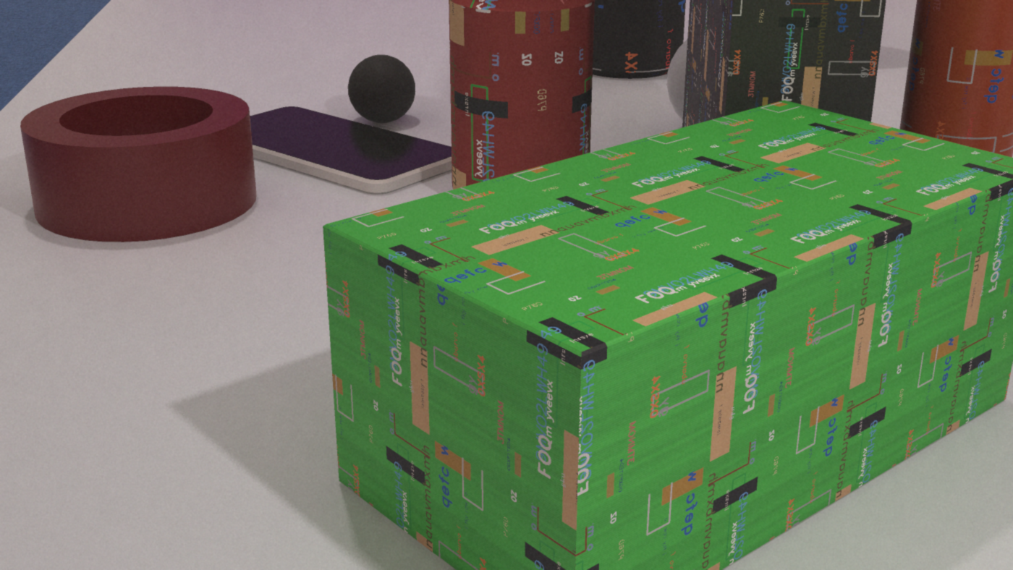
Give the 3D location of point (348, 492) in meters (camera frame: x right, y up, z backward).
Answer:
(-0.051, -0.067, -0.397)

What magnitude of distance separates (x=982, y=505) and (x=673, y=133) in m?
0.166

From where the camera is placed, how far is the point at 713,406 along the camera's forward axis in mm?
330

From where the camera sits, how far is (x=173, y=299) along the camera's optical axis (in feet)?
1.756

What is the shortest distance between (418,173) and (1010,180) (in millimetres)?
347

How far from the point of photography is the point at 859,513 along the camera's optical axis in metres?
0.387

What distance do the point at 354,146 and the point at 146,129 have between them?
0.381ft

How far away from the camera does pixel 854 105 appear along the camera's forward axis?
0.511m

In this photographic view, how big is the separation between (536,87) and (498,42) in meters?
0.029

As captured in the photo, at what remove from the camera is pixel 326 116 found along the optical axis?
76.9 cm

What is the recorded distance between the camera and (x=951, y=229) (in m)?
0.385

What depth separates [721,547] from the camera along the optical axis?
0.355 meters

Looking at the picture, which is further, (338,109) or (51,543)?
(338,109)

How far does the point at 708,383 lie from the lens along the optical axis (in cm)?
32.5

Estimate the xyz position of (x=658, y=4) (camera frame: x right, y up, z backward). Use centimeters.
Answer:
(10.7, 19.8, -86.7)

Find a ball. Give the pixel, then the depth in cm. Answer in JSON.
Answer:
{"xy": [381, 88], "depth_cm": 75.9}

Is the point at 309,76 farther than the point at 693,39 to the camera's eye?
Yes

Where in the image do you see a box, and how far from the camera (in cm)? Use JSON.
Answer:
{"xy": [668, 338], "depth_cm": 30.8}

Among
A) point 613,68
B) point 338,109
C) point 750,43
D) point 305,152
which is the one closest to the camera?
point 750,43
